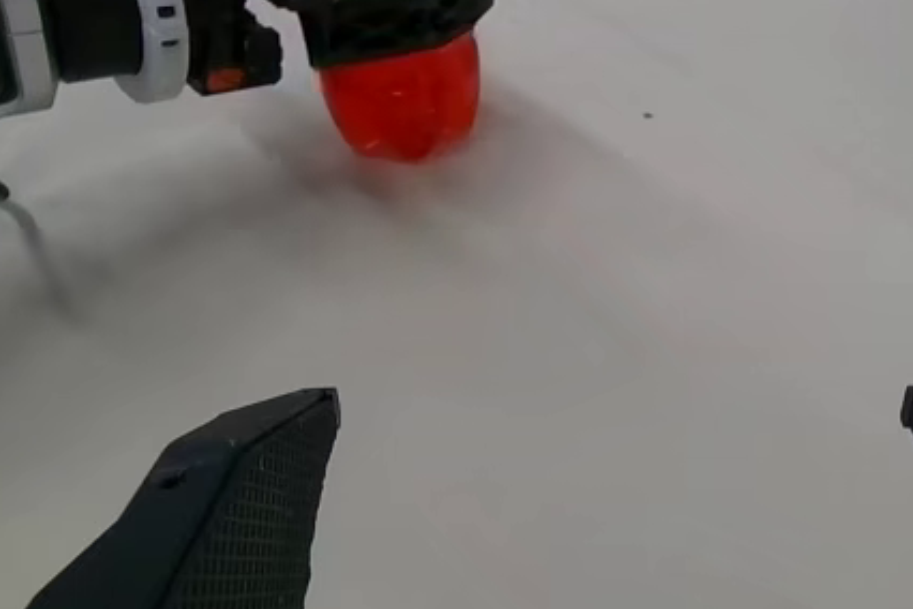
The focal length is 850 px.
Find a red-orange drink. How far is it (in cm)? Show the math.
Pixel: (403, 97)
Edges: (334, 124), (479, 86)
Span in the image = sqrt((479 - 334)**2 + (124 - 86)**2) = 150 px
Real span ~ 6.0 cm
Distance from the camera = focal length * real span / span in the image = 850 * 6.0 / 150 = 34.0 cm
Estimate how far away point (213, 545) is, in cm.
6.9
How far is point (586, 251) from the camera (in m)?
0.304
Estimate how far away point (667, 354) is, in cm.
26.6
